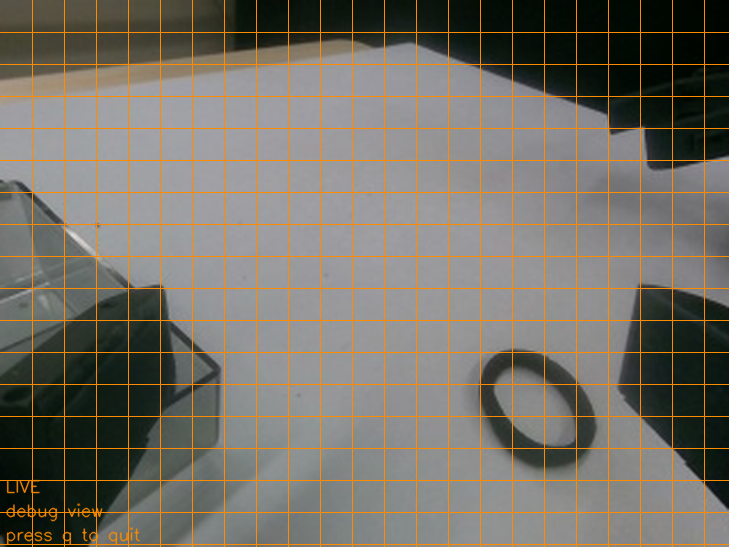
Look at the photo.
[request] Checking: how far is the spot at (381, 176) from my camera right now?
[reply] 32.5cm
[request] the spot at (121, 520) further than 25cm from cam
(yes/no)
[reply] no
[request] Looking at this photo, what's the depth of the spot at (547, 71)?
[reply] 79.3cm
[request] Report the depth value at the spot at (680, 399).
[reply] 8.1cm
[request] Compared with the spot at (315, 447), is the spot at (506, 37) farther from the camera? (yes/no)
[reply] yes
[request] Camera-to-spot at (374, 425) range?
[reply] 17.6cm
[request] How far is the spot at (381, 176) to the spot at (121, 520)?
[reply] 24.5cm
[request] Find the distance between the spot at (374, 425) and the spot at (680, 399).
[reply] 11.1cm
